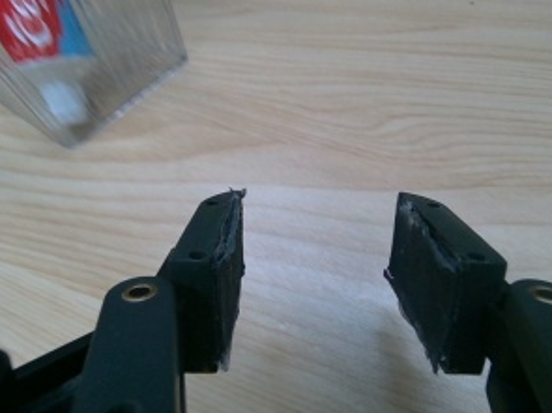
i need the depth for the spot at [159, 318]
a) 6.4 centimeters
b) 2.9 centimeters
a)

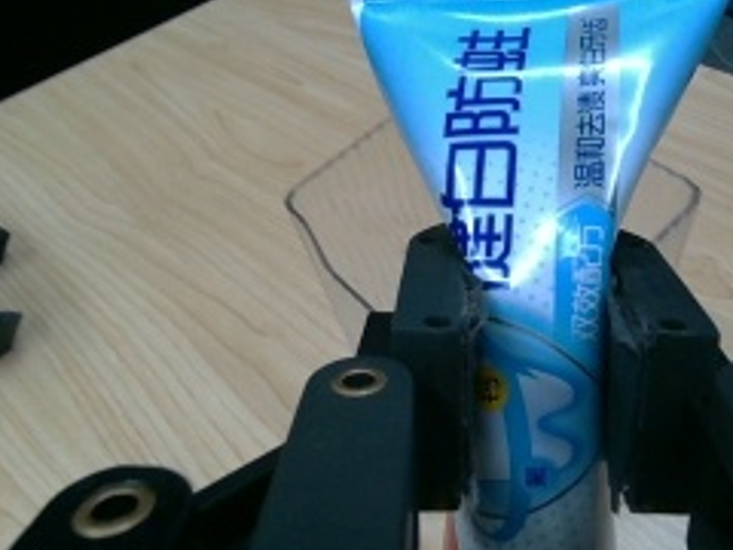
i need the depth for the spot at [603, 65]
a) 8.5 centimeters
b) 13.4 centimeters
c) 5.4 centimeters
a)

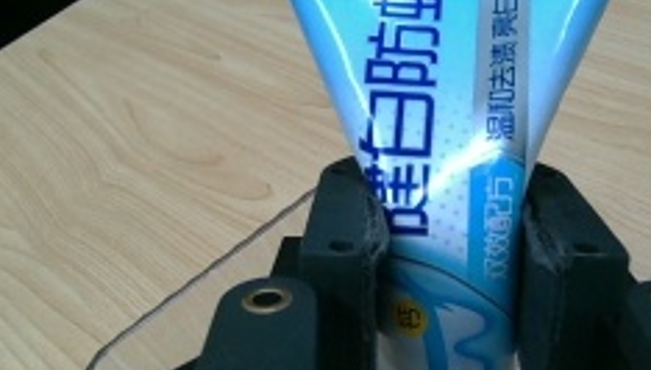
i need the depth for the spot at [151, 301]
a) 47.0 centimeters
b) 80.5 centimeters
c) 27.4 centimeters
c)

